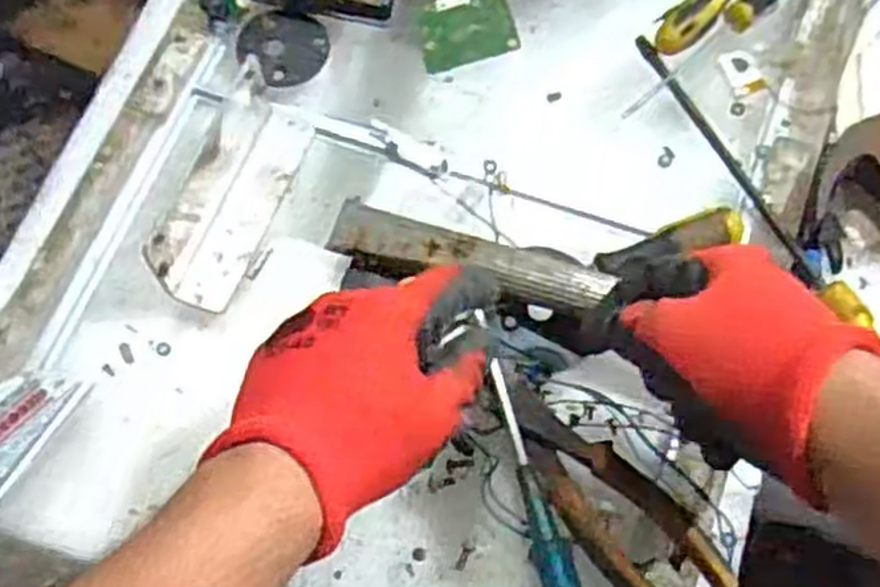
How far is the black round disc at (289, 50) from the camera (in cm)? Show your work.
Edges: (236, 50), (330, 50)
Actual size ~ 5.8 cm
Size in pixels = 330 - 236 = 94 px
Focal length ~ 920 px
Distance = focal length * actual size / size in pixels = 920 * 5.8 / 94 = 56.8 cm
